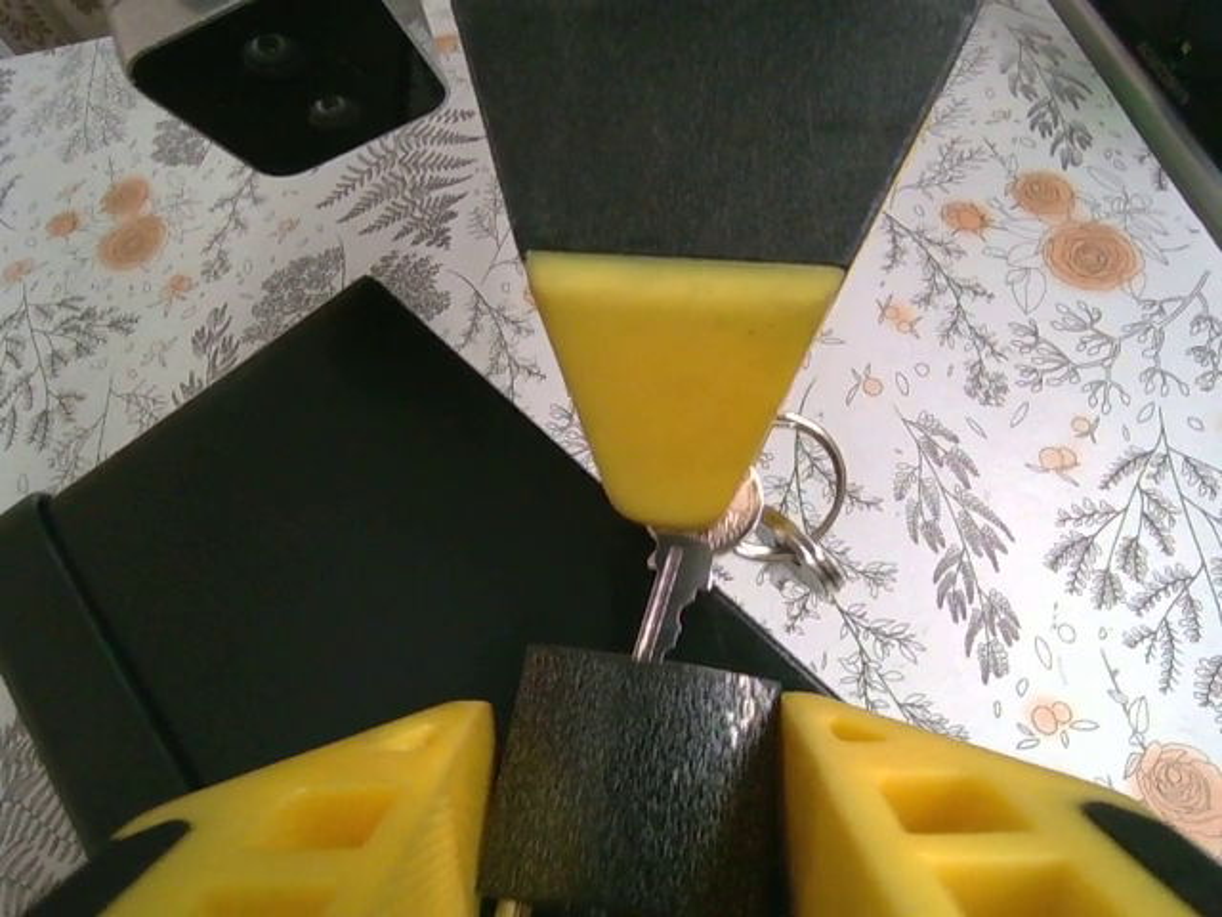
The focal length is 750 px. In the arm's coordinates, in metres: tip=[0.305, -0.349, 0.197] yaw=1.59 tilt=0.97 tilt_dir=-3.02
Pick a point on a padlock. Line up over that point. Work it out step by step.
Padlock: pixel (631, 765)
Going straight down, the gripper lands at: (631, 732)
Offset right in the image ≈ 0.002 m
Offset up in the image ≈ -0.005 m
Image right, in the arm's axes = (cos(yaw), sin(yaw)) = (cos(1.59), sin(1.59)) = (-0.019, 1.000)
Image up, in the arm's axes = (-sin(yaw), cos(yaw)) = (-1.000, -0.019)
Move = offset right × image right + offset up × image up = 0.002 × (-0.019, 1.000) + (-0.005) × (-1.000, -0.019) = (0.005, 0.002) m
Target = tip + move = (0.305, -0.349) + (0.005, 0.002) = (0.310, -0.347) m
Distance to move = √(0.005² + 0.002²) = 0.005 m
Lined up before moving (within 0.02 m)? 0.005 < 0.02, so yes
